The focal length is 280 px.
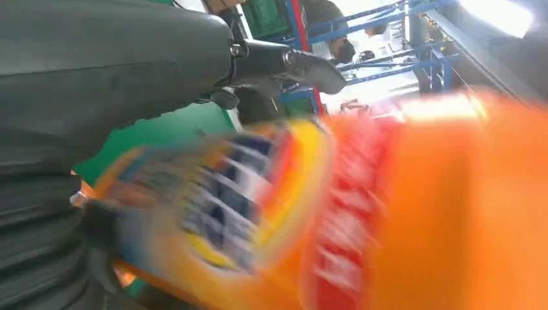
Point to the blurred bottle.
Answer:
(387,206)

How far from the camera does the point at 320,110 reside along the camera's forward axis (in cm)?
215.2

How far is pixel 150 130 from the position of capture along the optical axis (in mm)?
470
